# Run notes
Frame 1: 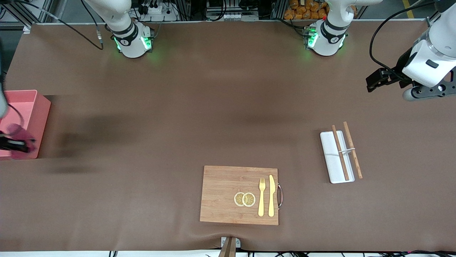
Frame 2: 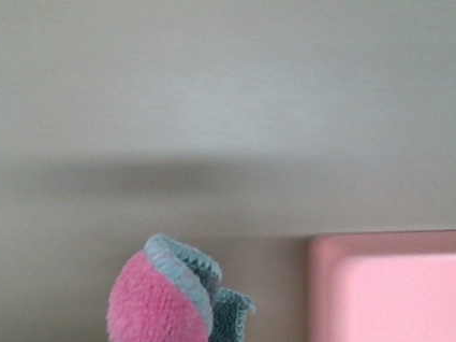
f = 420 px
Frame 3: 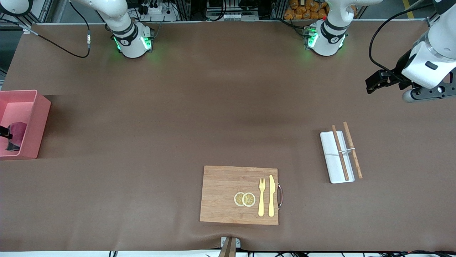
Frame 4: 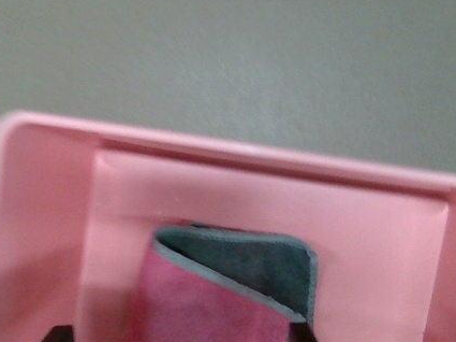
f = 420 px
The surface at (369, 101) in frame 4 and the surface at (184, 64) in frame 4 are 11.2 centimeters apart.
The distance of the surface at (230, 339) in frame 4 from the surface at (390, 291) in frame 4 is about 10.3 centimeters.
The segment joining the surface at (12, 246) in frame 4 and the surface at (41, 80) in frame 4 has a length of 11.6 centimeters.
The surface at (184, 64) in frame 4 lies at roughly 24.7 centimeters from the camera.
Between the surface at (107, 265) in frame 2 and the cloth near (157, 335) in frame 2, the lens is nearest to the cloth near (157, 335) in frame 2.
